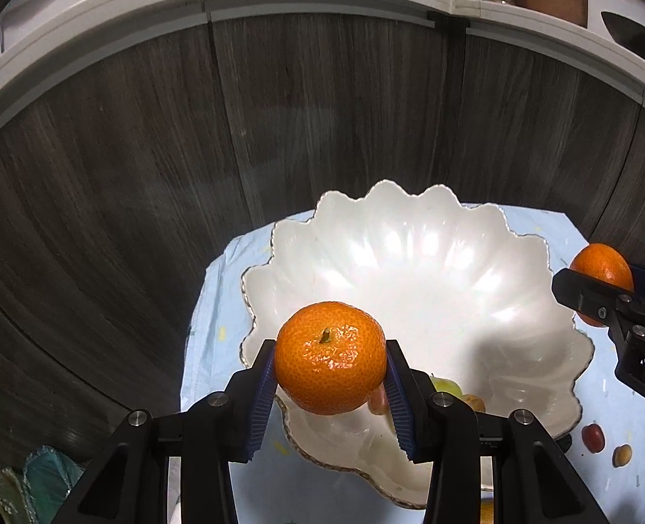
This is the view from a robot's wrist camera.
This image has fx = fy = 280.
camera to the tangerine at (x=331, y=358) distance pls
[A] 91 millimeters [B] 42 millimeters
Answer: [A]
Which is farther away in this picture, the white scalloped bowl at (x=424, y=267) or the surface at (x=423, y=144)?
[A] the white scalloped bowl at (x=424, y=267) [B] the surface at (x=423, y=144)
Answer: [B]
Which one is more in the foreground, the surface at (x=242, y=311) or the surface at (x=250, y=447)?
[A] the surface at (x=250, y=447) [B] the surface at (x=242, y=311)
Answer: [A]
